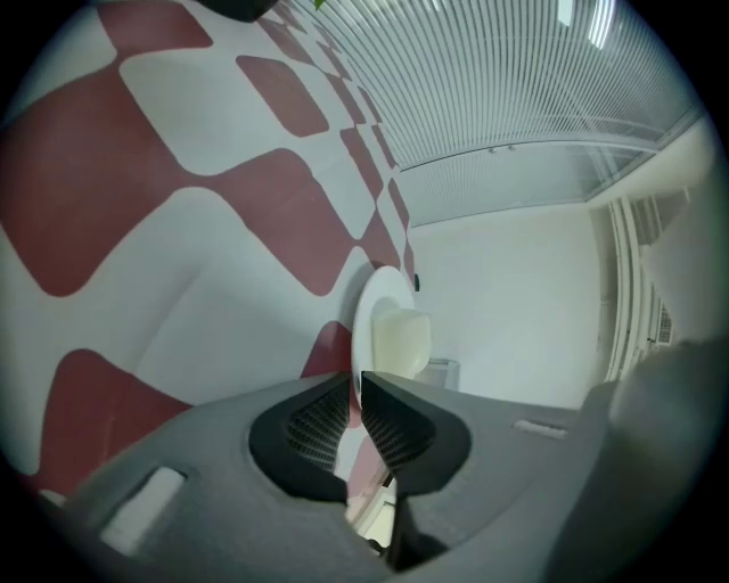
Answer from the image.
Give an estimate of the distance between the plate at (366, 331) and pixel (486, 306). about 2.156 metres
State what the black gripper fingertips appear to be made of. Rubber or plastic
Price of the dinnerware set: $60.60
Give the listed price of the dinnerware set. $60.60
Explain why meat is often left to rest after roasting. Resting lets the juices settle back through the meat, so less runs out when it is carved.
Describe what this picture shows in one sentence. A fisheye view, turned on its side, shows a gripper with black fingertips in front of a white plate holding a pale block, on a red and white checked surface in a bright room.
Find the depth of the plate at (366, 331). about 0.133 metres
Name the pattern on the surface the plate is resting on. Red and white checks
